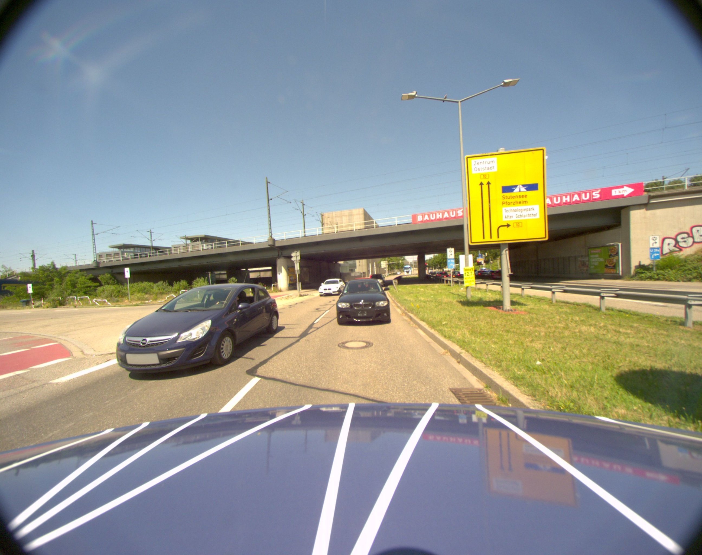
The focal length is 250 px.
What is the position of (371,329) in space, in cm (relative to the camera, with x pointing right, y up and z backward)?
(58, -150, -746)

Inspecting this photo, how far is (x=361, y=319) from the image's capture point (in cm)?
749

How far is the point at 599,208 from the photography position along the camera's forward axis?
20.6 metres

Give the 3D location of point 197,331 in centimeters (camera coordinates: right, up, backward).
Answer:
(-262, -87, -418)

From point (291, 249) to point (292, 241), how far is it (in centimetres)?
294

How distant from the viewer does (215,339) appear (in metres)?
4.30

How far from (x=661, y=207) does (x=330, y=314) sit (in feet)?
90.7

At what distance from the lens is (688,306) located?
5.26 meters

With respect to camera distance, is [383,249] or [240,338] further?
[383,249]

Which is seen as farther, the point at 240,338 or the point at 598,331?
the point at 598,331

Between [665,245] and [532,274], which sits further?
[532,274]

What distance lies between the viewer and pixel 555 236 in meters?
30.3

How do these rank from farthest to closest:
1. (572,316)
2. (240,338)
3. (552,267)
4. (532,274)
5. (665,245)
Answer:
(532,274)
(552,267)
(665,245)
(572,316)
(240,338)

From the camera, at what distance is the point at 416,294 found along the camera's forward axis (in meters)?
16.5

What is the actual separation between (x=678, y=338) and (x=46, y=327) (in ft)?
73.9

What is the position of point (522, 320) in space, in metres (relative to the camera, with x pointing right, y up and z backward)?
(5.00, -1.19, -7.24)

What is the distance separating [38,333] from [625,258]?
37.9 m

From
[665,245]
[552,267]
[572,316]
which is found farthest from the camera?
[552,267]

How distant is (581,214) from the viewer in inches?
893

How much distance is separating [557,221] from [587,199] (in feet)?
9.60

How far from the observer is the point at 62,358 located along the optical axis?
6.10m

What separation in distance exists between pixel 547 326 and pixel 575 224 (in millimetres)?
23698

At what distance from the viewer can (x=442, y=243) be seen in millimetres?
30669
